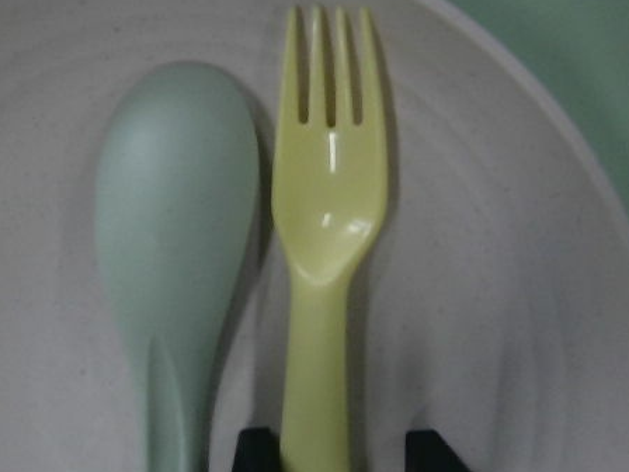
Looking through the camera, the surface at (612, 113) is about 14.8 cm away.
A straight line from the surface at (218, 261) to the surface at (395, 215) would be 4.1 cm long.
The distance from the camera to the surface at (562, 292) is 13.5 cm.
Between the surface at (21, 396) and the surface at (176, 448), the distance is 4.3 cm.
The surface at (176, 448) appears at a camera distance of 14.6 cm.
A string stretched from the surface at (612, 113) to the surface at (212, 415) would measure 11.4 cm.
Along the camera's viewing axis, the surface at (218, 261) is 14.2 cm out.
